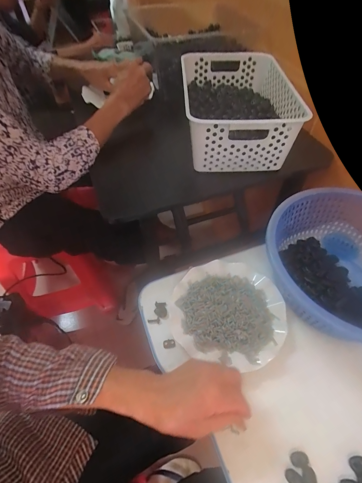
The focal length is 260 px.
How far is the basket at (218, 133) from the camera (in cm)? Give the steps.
Endpoints: (185, 113), (312, 113)
Actual size ≈ 27.0 cm
Apparent size = 312 - 185 = 127 px
Depth = focal length * actual size / apparent size = 260 * 27.0 / 127 = 55.3 cm
